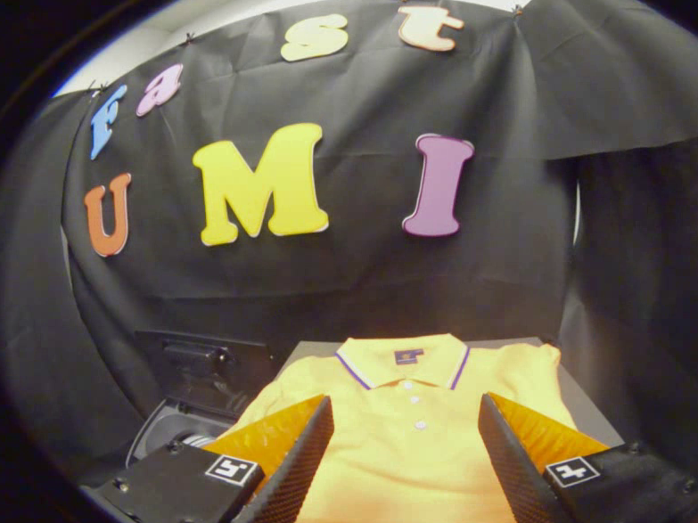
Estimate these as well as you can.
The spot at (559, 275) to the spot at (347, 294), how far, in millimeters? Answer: Roughly 555 mm in a straight line.
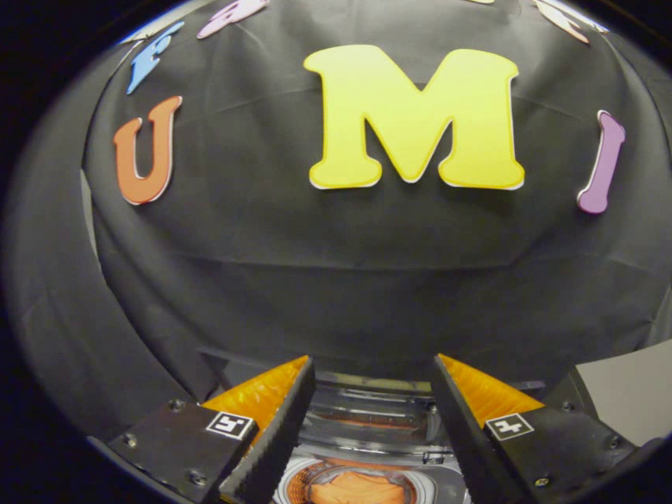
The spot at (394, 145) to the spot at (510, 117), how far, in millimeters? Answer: Roughly 211 mm in a straight line.
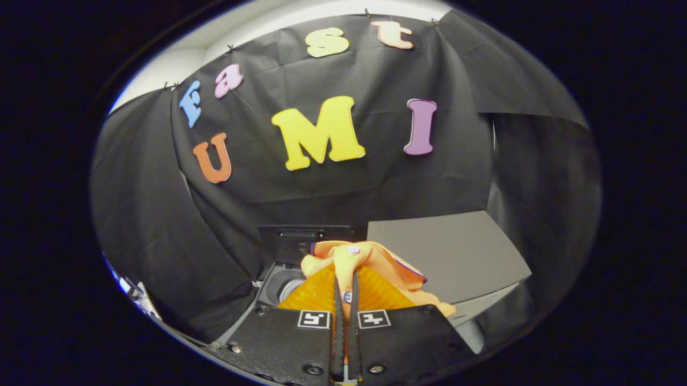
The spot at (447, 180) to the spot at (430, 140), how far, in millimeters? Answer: Roughly 243 mm in a straight line.
